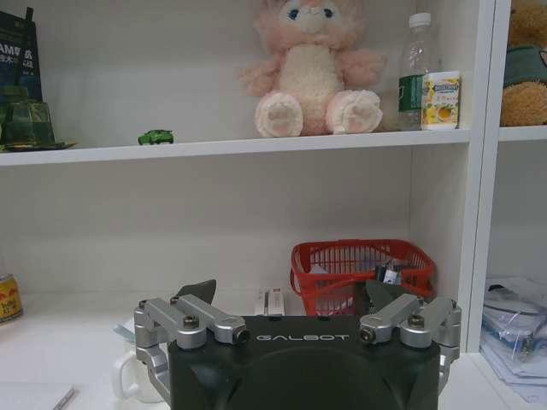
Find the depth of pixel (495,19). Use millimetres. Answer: 424
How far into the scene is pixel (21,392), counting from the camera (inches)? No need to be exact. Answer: 19
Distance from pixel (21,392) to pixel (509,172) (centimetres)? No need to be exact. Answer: 94
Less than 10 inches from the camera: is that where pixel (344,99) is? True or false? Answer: false
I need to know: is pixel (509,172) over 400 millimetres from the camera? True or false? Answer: true
